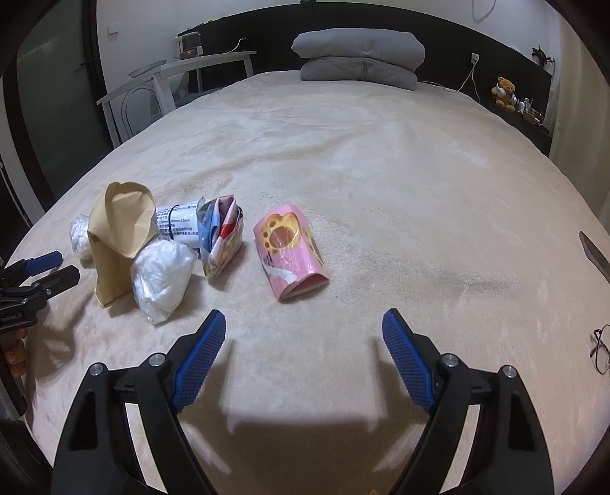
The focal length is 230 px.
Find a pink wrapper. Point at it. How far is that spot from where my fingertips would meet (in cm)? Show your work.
Where the fingertips would meet: at (304, 317), depth ≈ 12.9 cm
Pink wrapper: at (293, 263), depth ≈ 14.8 cm
Ahead = object depth - fingertip depth = 14.8 - 12.9 = 1.9 cm
Right of the fingertips ≈ -0.7 cm
Down from the fingertips ≈ -3.0 cm
Total distance = sqrt(ahead^2 + right^2 + down^2) = sqrt(1.9^2 + (-0.7)^2 + (-3.0)^2) = 3.6 cm
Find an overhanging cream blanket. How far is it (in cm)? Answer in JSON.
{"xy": [437, 213], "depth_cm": 19.7}
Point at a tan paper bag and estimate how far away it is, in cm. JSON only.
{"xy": [124, 219], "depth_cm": 11.9}
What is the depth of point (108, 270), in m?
0.120
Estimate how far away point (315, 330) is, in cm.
13.8
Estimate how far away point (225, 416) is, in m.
0.099
